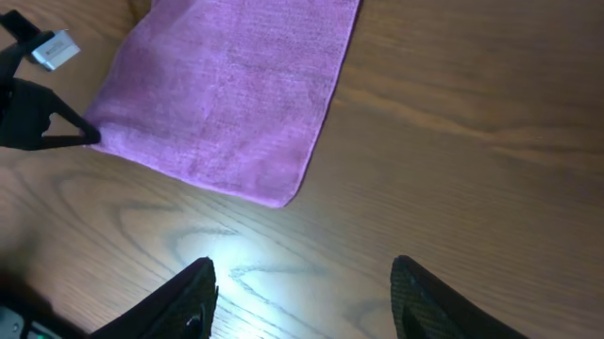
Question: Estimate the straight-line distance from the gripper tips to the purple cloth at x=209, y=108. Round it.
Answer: 13 inches

